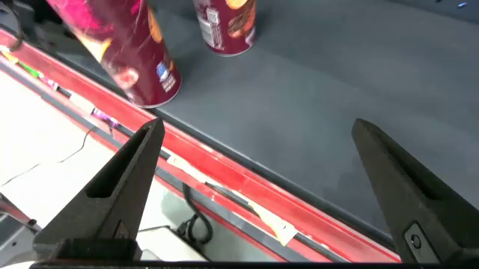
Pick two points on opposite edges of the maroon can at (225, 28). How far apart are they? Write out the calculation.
Physical size ≈ 6.1 cm
Edge pixels: (200, 28), (254, 28)
Apparent size = 254 - 200 = 54 px
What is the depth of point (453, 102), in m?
0.252
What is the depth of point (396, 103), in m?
0.255
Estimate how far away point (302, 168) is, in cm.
22.8
